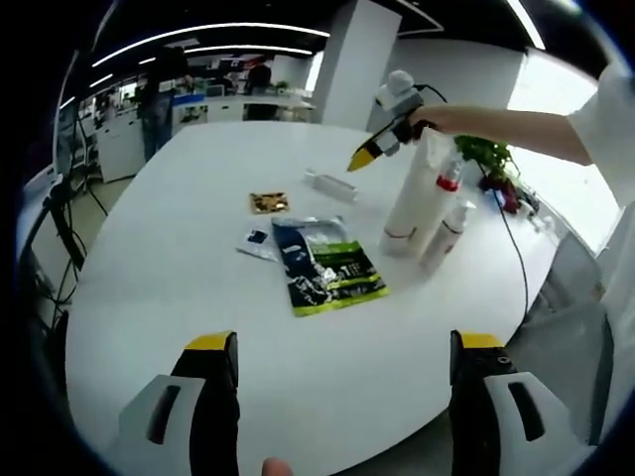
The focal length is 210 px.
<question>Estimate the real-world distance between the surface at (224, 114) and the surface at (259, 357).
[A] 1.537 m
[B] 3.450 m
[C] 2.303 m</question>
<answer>[C] 2.303 m</answer>
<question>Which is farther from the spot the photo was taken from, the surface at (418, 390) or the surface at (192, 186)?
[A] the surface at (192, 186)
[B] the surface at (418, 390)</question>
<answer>[A] the surface at (192, 186)</answer>
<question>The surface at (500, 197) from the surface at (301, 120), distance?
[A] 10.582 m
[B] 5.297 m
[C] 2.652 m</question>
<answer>[C] 2.652 m</answer>
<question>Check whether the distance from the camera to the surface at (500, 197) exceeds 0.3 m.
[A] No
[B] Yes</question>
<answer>[B] Yes</answer>
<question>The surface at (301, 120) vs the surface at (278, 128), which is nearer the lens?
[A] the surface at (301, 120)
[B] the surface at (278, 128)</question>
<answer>[B] the surface at (278, 128)</answer>
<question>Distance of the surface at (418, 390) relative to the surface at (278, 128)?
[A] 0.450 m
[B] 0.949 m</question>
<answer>[B] 0.949 m</answer>
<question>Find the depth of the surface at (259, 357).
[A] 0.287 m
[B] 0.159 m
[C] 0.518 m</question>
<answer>[B] 0.159 m</answer>
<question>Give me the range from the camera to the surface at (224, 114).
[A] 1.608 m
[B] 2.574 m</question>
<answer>[A] 1.608 m</answer>
